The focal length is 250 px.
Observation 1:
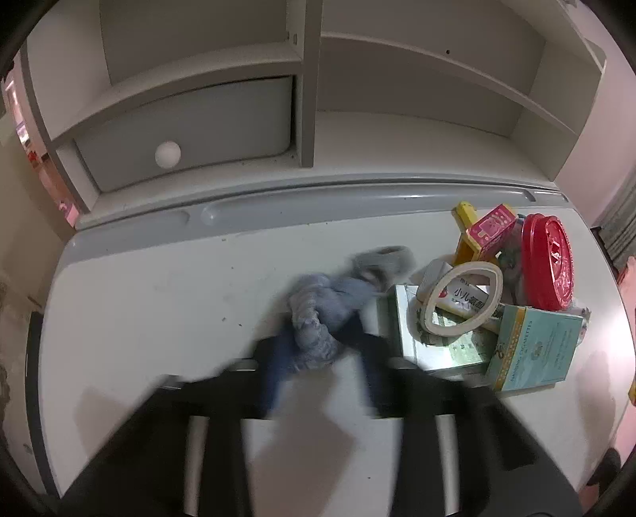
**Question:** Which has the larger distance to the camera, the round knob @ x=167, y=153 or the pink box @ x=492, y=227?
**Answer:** The round knob

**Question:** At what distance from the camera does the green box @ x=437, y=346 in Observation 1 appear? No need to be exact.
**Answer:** 0.12 m

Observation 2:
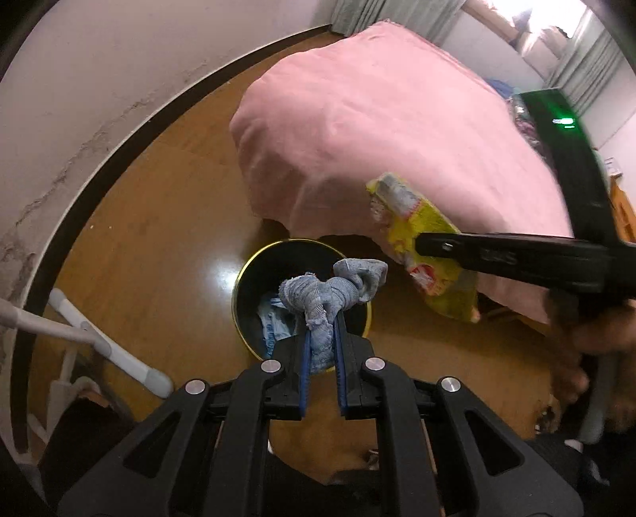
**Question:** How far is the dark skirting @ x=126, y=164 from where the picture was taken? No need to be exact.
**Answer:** 0.61 m

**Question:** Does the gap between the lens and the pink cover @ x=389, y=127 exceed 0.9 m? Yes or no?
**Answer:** No

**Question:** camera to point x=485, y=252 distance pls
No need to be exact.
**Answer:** 0.09 m

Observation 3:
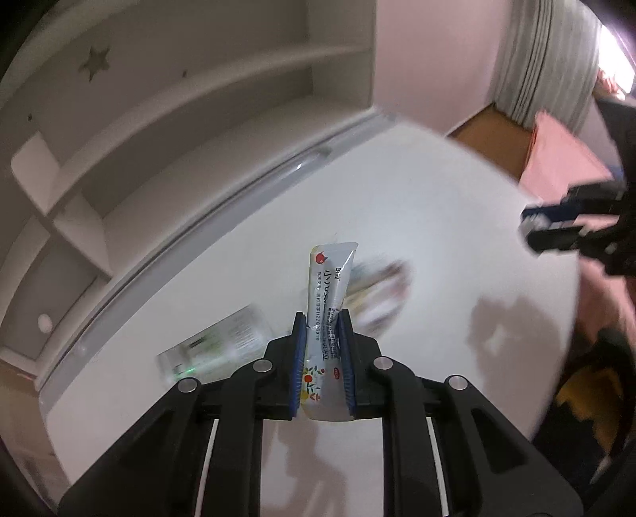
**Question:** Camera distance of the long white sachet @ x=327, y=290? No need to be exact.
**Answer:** 0.12 m

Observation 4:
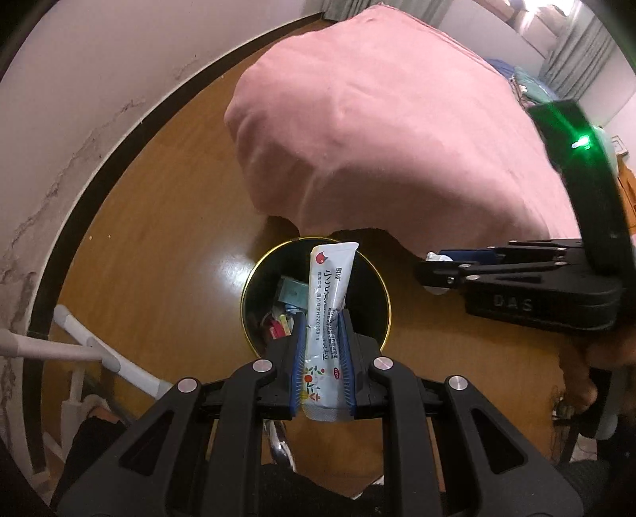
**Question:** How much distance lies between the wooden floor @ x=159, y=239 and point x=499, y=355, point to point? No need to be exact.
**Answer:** 1.16 m

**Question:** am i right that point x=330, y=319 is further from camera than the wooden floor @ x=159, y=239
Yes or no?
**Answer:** No

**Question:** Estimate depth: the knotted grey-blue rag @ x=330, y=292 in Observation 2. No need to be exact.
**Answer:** 0.12 m

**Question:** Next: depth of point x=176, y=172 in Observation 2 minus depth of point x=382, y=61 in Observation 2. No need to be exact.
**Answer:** 0.12 m

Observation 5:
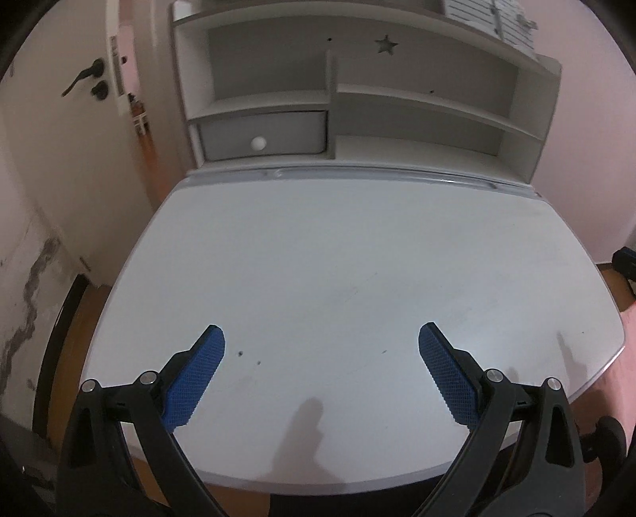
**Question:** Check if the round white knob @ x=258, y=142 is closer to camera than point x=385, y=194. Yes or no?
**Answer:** No

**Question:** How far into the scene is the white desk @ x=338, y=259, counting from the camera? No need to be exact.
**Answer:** 0.23 m

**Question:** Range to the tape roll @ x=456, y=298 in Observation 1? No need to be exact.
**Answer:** 0.13 m

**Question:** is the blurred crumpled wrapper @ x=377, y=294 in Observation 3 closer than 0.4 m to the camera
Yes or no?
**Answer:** Yes

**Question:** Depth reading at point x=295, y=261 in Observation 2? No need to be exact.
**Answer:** 0.50 m

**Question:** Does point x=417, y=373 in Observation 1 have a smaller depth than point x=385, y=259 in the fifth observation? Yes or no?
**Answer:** Yes

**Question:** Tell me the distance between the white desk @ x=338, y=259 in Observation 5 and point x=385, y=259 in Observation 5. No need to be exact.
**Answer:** 0.05 m

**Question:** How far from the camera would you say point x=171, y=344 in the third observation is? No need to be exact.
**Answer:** 0.18 m

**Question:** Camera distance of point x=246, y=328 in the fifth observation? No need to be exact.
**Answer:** 0.18 m

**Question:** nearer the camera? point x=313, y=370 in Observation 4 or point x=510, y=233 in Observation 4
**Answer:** Point x=313, y=370 in Observation 4

